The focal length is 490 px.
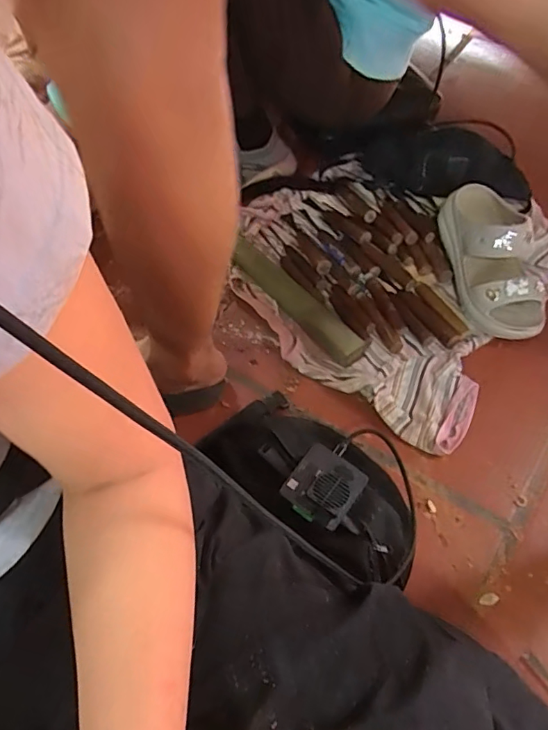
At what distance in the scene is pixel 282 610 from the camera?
0.357 meters

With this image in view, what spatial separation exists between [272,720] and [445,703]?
0.131m

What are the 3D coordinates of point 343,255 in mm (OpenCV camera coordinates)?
(112, -163, 811)

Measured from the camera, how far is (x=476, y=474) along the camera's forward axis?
1.970 ft

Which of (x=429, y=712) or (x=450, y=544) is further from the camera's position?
(x=450, y=544)

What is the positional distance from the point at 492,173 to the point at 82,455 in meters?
0.814

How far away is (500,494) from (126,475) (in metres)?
0.498

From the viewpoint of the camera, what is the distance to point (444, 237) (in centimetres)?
79.6

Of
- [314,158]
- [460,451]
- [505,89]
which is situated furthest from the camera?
[505,89]

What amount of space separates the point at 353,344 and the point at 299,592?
0.393 metres

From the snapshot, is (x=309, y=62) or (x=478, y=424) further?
(x=309, y=62)

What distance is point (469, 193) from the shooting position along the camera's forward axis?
2.560ft

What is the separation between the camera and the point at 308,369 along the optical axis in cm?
70.6

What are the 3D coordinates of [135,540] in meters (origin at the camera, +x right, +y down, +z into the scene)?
(-0.074, 0.095, 0.251)

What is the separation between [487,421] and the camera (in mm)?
648

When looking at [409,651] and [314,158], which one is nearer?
[409,651]

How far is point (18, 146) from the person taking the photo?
0.171 meters

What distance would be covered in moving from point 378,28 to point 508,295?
43.8 centimetres

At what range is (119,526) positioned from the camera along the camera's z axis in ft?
0.833

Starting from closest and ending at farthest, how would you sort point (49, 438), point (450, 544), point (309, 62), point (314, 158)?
point (49, 438) < point (450, 544) < point (309, 62) < point (314, 158)

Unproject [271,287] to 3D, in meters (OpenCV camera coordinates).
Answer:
(-0.002, -0.111, 0.792)

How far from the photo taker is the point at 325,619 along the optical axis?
1.169 feet

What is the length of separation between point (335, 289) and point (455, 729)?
0.602m
